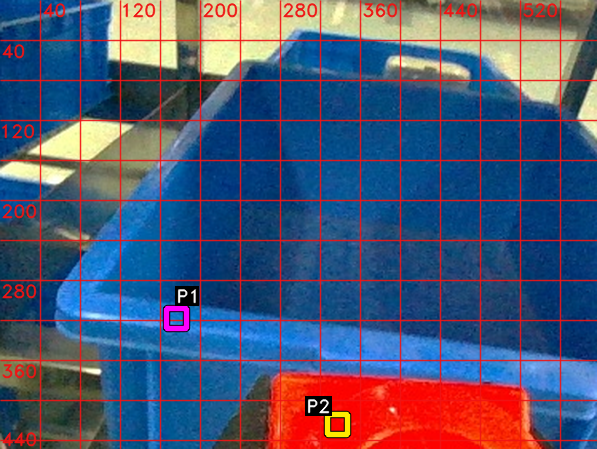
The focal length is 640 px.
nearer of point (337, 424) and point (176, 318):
point (337, 424)
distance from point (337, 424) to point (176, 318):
8.4 inches
